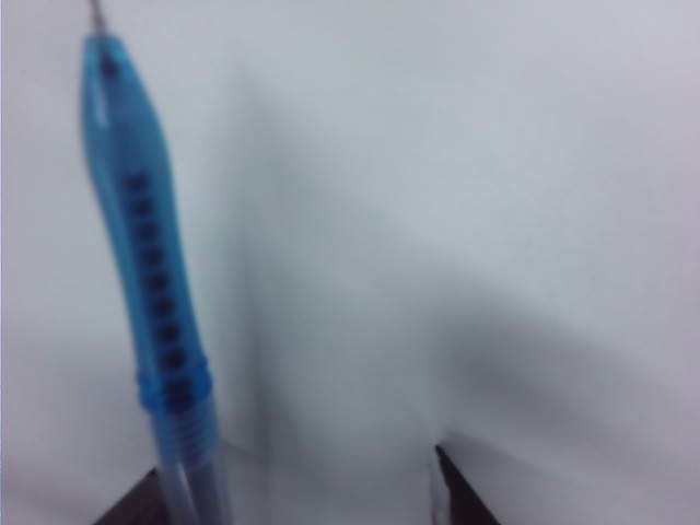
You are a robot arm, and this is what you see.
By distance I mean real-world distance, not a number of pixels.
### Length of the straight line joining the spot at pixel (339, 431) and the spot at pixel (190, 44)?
3.1 inches

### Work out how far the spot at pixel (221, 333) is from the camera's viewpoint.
3.9 inches

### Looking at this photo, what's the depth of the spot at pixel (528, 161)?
3.4 inches

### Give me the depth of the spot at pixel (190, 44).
3.2 inches

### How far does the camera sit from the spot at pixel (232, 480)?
4.3 inches

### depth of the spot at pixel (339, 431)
4.1 inches

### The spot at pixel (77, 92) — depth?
3.3 inches

